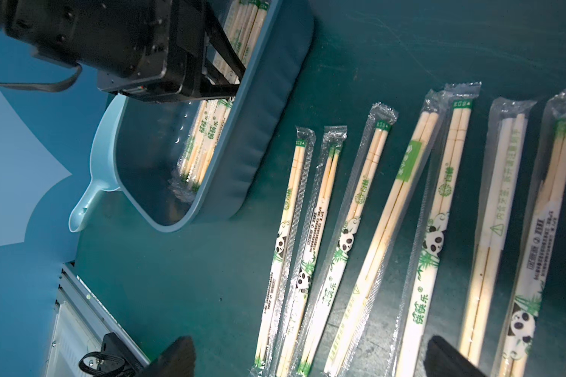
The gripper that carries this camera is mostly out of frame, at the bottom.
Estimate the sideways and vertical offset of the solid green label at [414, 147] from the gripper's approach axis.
right by 3.1 inches and up by 1.8 inches
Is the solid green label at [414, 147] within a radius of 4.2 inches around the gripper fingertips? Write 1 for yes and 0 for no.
0
